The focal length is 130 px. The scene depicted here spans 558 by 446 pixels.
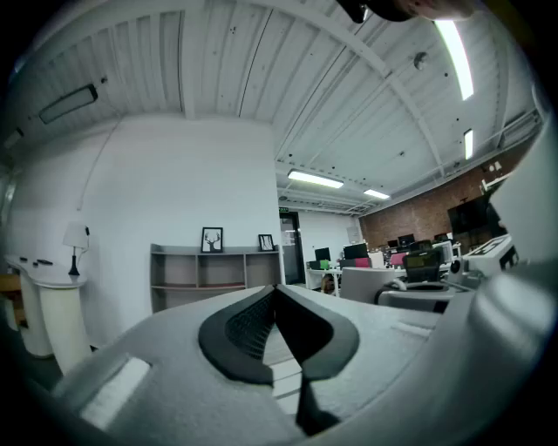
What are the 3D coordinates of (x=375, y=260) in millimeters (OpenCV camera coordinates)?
(1793, 728, 2052)

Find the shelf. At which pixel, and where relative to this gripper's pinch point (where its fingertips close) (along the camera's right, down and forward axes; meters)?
(214, 266), offset (-0.467, 0.272, 0.749)

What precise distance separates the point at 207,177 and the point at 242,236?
0.606 m

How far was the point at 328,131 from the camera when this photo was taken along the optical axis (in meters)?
1.772

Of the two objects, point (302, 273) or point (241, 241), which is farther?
point (302, 273)

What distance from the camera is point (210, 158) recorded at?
43.16 inches

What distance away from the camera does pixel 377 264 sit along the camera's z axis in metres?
2.028

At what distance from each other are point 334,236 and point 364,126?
12.073 feet

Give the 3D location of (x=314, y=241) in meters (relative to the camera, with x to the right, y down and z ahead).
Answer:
(1.186, 0.692, 4.198)

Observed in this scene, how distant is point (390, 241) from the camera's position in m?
3.779

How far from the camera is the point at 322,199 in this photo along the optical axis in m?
3.961

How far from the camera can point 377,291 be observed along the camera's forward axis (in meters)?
0.114

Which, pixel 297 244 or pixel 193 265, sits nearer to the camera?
pixel 193 265

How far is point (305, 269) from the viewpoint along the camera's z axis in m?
3.830

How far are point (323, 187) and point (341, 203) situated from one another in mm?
1338

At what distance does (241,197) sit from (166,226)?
638mm

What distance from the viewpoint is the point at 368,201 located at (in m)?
4.261

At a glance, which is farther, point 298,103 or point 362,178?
point 362,178
